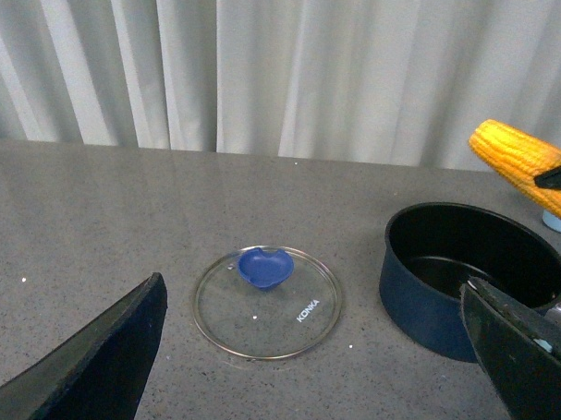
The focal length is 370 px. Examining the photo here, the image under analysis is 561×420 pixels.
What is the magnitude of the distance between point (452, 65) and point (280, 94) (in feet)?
0.99

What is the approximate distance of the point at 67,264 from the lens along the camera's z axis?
0.47 meters

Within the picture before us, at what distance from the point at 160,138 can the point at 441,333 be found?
636mm

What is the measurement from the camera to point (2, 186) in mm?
646

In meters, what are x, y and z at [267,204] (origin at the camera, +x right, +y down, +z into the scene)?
(-0.021, -0.009, 0.595)

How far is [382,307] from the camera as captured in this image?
41.3cm

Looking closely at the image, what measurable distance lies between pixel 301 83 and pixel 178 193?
0.29 metres

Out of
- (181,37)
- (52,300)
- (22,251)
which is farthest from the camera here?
(181,37)

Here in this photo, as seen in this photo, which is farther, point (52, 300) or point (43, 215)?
point (43, 215)

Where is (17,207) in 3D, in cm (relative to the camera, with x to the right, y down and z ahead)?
(-42.6, -0.4, 58.7)

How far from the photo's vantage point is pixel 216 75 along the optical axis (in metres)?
0.69

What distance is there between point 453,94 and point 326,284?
1.470 feet

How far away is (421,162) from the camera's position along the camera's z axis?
729 mm

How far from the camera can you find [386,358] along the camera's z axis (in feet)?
1.18

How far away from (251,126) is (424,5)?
35.3cm

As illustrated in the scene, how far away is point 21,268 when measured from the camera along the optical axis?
18.24 inches

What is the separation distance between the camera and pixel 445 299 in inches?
12.56

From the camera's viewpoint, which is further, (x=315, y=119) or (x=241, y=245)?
(x=315, y=119)

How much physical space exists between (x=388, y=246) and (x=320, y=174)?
1.076 ft

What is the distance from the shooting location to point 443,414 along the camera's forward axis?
0.31 metres

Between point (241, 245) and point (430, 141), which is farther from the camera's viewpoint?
point (430, 141)

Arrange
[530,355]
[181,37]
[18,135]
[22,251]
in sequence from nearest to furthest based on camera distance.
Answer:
[530,355]
[22,251]
[181,37]
[18,135]

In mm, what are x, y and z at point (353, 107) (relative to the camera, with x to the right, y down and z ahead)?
(136, -191, 688)
